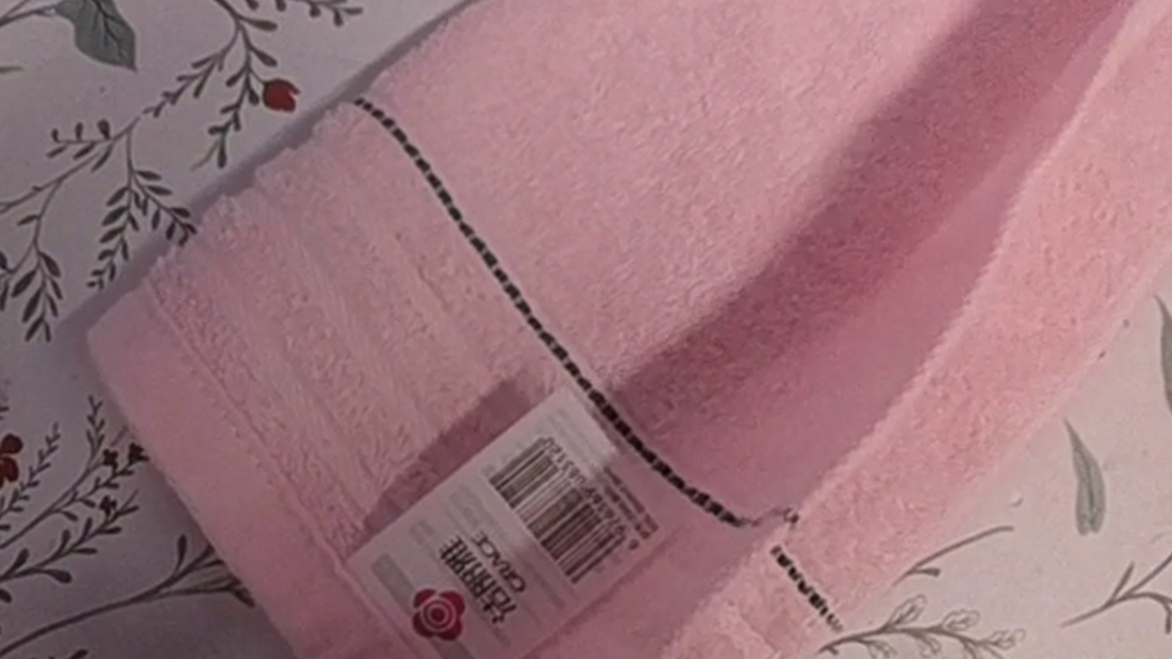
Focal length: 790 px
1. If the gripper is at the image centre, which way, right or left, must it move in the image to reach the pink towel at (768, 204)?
right
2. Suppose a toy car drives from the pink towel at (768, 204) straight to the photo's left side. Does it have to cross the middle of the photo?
yes
